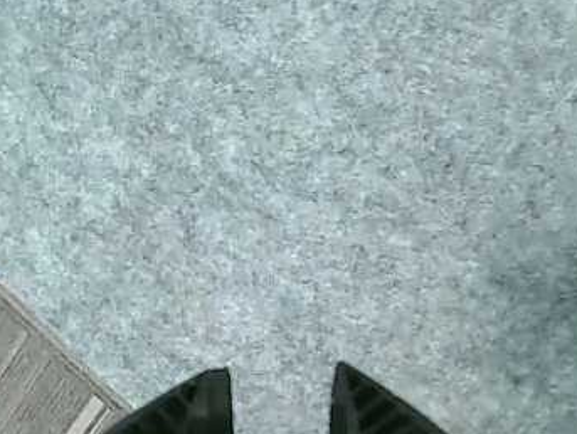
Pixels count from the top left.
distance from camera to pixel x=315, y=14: 218 millimeters
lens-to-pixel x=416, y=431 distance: 110 millimeters
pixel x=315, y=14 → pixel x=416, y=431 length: 140 millimeters
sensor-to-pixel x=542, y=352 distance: 202 millimeters
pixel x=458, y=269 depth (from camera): 208 millimeters
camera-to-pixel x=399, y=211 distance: 213 millimeters
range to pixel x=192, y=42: 230 millimeters
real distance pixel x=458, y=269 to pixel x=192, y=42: 103 millimeters
